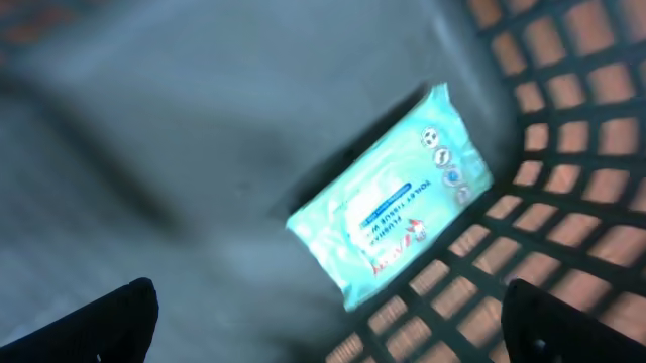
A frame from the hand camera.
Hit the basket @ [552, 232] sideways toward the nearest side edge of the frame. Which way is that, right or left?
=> right
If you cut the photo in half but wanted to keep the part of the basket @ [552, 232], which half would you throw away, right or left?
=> left
